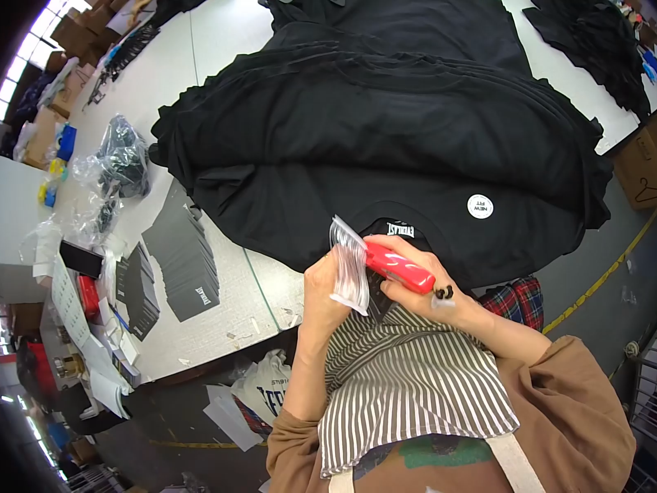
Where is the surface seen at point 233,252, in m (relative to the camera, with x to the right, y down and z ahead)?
(-0.170, 0.010, 0.431)

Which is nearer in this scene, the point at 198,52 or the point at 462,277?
the point at 462,277

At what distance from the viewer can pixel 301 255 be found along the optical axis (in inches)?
14.51

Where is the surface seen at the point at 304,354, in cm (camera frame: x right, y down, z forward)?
(-3.3, 14.4, 31.5)

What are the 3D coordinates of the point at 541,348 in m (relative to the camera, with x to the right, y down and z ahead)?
(0.306, 0.150, 0.248)

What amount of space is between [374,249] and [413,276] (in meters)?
0.058

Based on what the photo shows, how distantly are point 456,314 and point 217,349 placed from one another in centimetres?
41.7

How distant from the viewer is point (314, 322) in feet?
0.992

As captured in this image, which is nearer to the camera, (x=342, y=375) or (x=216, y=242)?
(x=216, y=242)

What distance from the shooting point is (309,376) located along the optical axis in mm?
319

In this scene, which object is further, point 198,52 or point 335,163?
point 198,52

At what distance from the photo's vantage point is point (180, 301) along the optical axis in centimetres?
43.9

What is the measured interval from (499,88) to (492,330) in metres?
0.332

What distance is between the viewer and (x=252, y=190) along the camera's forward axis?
36.4 centimetres

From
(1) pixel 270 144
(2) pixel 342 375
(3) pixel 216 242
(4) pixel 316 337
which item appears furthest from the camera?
(2) pixel 342 375

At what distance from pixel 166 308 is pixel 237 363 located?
3.094 ft

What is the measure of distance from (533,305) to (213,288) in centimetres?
80.2

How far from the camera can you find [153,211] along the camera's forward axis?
0.506 meters

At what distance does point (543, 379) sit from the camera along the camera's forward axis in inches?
7.89

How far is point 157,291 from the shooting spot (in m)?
0.471

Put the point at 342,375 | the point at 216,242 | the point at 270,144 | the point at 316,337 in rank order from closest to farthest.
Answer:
the point at 316,337
the point at 270,144
the point at 216,242
the point at 342,375

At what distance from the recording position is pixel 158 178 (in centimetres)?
50.0

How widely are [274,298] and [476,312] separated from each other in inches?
12.04
